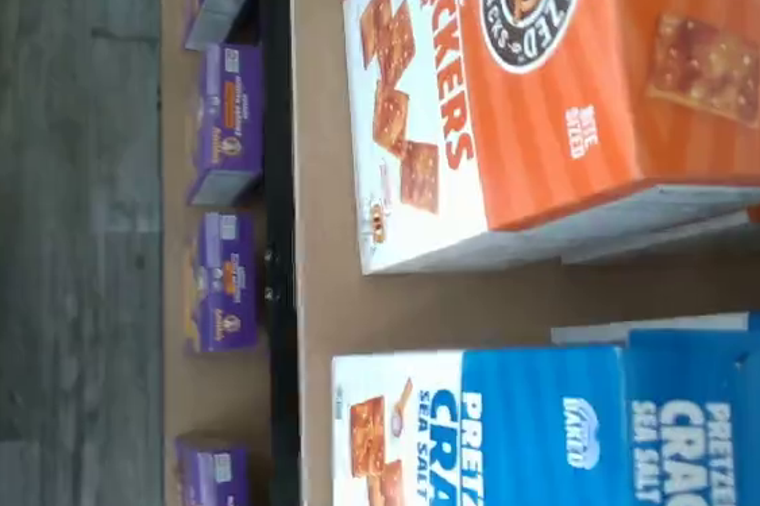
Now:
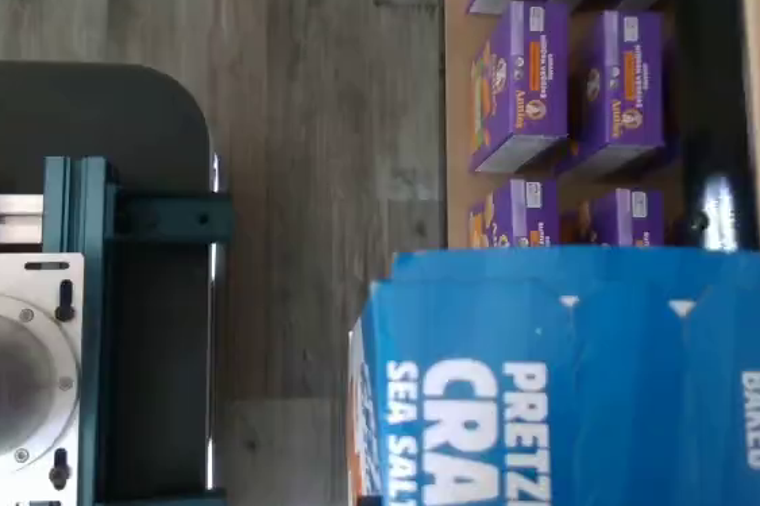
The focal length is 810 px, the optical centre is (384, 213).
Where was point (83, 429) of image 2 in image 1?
out of view
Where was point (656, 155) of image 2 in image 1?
hidden
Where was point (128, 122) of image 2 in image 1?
out of view
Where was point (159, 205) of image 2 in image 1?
out of view
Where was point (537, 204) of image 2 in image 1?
[232, 236]
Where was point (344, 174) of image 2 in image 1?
[58, 207]
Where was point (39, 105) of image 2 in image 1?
out of view
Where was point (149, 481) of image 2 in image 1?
out of view
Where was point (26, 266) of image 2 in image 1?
out of view
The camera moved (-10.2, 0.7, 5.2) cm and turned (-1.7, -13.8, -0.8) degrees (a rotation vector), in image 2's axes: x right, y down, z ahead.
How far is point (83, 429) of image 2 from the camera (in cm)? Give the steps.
Same point in image 1: out of view, so can't triangulate
Depth by eye ~ 59.1 cm
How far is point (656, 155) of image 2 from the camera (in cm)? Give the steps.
Same point in image 1: hidden, so can't triangulate
Depth by eye ~ 83.2 cm
